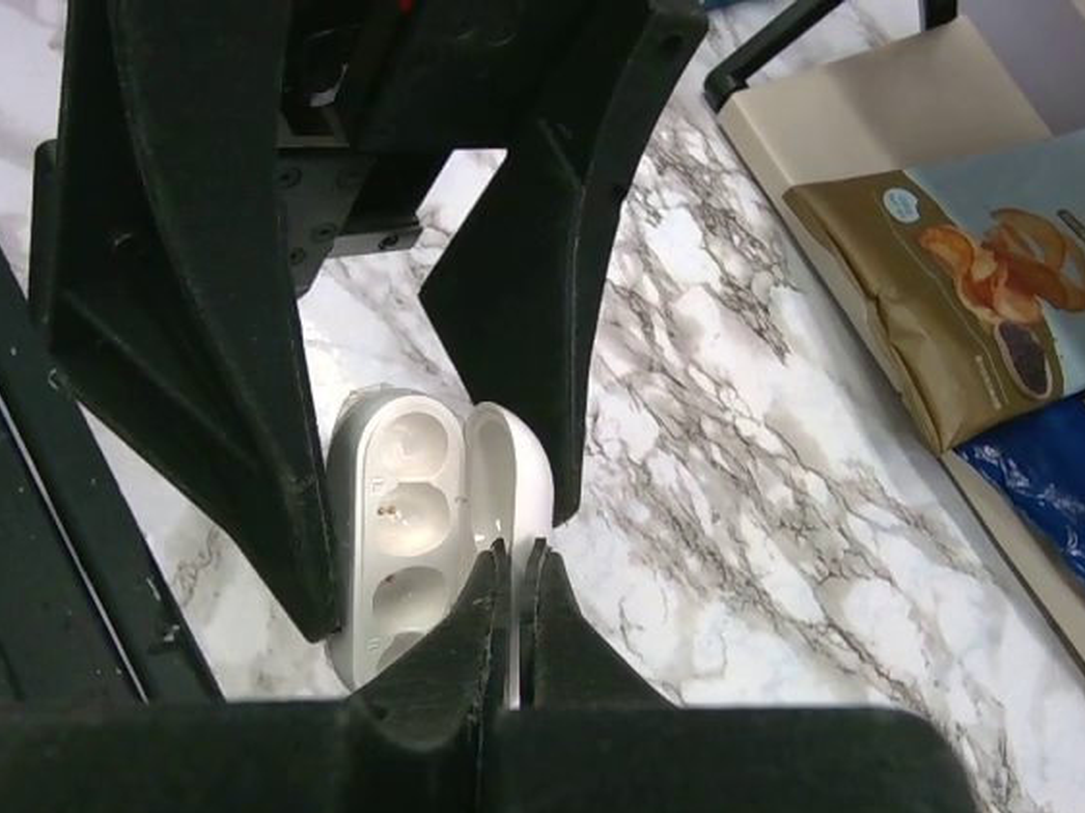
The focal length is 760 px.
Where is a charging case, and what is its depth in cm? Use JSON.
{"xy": [427, 491], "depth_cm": 15.4}
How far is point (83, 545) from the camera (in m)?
0.367
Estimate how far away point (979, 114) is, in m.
0.554
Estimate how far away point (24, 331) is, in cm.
38.9
